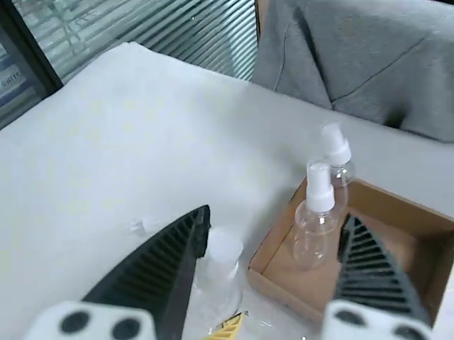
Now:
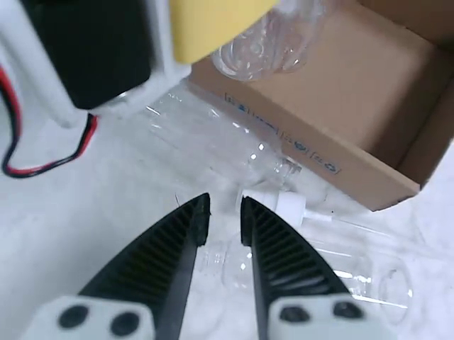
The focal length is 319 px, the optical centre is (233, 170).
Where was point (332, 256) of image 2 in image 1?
out of view
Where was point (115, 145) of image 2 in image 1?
[201, 317]
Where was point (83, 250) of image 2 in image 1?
out of view
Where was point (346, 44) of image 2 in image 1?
hidden
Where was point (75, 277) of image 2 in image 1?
out of view
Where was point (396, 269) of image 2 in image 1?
out of view
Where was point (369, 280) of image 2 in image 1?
out of view
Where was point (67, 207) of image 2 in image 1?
out of view
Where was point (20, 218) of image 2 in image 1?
out of view
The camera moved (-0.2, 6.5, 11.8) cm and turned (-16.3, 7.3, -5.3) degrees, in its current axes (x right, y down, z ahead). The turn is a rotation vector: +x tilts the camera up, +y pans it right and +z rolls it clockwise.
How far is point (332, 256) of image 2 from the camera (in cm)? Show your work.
Match in image 1: out of view, so can't triangulate
Depth ≈ 20.8 cm
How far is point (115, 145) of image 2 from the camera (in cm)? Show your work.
Match in image 1: (201, 317)
Lens distortion: small
Without the rotation = (201, 317) rotated by (16.3, -7.3, 5.3) degrees = (155, 214)
Shift in y = 214 - 145 = 69 px
Pixels from centre = 214 - 170 = 44 px
Depth = (focal length · move down - pixels from centre · move ahead) / shift = (319 · 6.5 - 44 · 11.8) / 69 = (2073.5 - 519.2) / 69 = 1554.3 / 69 = 22.5 cm
